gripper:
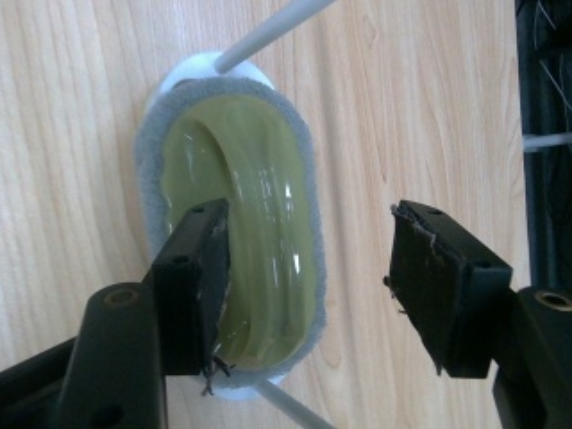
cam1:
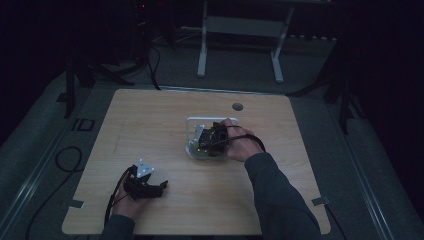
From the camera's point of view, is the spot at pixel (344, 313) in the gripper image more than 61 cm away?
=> No.
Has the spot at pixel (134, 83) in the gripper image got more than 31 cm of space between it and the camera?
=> No.
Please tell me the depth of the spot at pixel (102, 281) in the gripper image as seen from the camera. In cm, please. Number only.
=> 17.6
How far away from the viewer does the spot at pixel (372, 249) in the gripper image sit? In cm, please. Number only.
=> 27.0
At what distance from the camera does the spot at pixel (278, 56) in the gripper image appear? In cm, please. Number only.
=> 22.3
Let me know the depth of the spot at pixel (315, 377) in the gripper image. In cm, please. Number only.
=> 24.8
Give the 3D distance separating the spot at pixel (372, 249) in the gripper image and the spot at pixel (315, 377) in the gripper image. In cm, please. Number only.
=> 9.3
